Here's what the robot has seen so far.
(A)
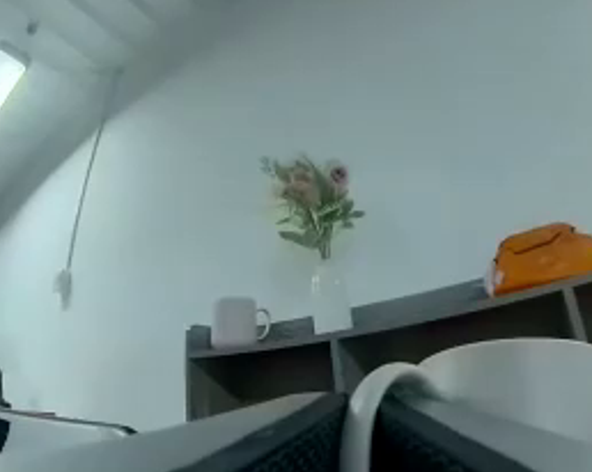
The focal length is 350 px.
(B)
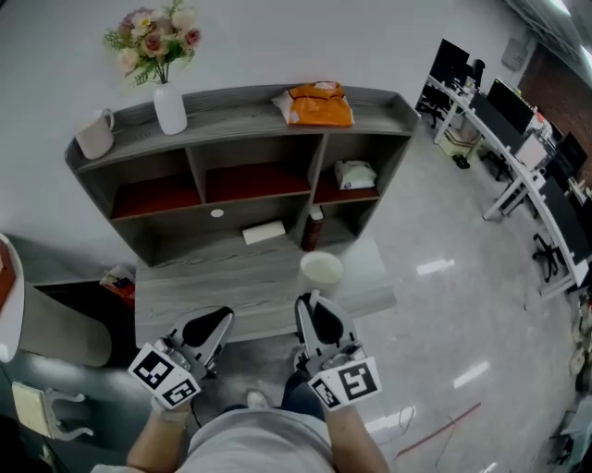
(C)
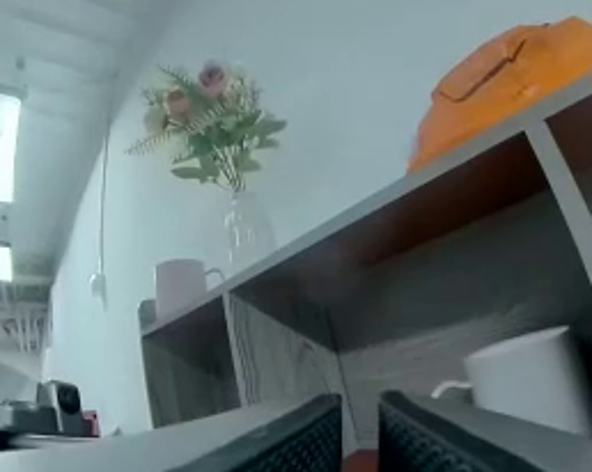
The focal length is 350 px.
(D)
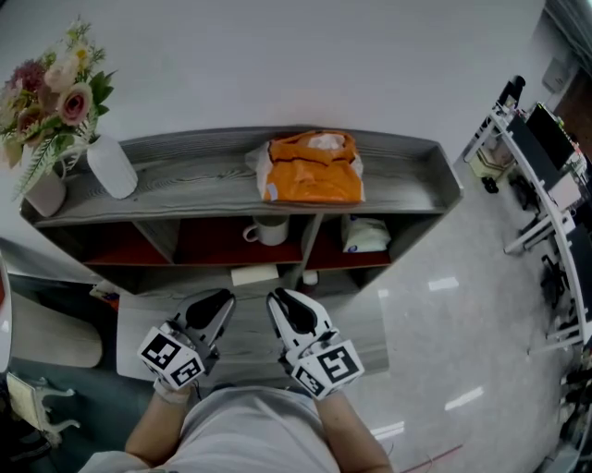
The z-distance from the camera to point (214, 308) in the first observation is 652 millimeters.
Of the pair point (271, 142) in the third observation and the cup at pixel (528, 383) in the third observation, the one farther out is point (271, 142) in the third observation.
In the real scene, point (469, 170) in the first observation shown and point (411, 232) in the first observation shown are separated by 156 millimeters, point to point.
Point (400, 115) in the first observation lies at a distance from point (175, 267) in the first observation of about 707 millimeters.
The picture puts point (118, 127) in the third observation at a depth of 1631 millimeters.
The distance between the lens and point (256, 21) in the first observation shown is 1201 millimeters.
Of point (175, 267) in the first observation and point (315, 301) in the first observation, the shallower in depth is point (315, 301) in the first observation.
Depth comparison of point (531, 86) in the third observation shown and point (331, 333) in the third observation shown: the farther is point (331, 333) in the third observation shown.
